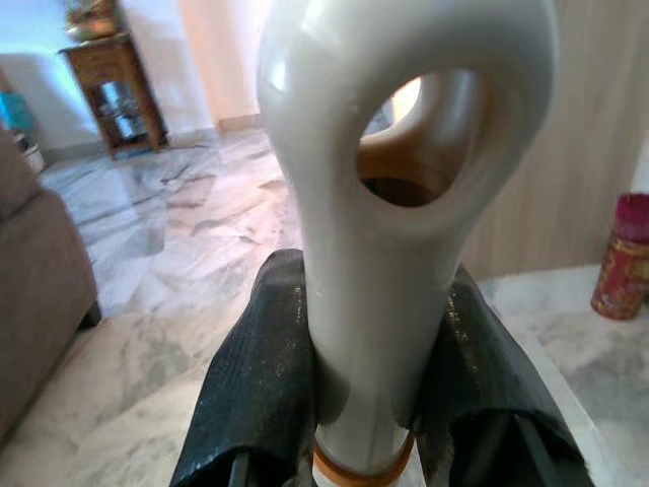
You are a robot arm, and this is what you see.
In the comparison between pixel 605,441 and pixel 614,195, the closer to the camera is pixel 605,441.
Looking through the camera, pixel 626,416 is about 82 centimeters away.
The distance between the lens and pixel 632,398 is 85 centimeters.
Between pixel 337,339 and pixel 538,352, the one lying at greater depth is pixel 538,352.
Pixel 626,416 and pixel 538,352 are 19 centimeters apart.
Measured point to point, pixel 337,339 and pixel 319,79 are 4 centimeters apart.
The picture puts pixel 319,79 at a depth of 6 centimeters.
